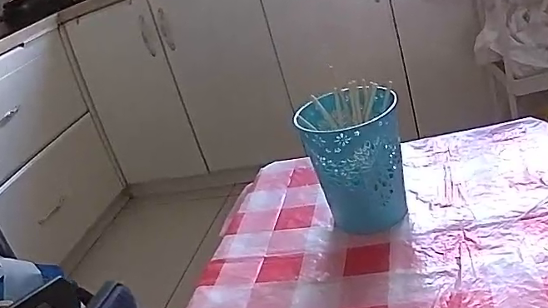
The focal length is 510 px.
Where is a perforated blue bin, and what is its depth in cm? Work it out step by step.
Pixel: (358, 162)
Edge pixels: (317, 172), (400, 155)
Span in pixels = √((400 − 317)² + (172 − 155)²) = 85 px
True span ≈ 10.5 cm
Distance from the camera = focal length × true span / span in pixels = 510 × 10.5 / 85 = 63.0 cm
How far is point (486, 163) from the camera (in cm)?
73.7
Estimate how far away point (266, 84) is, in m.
1.61
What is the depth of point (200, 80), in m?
1.63
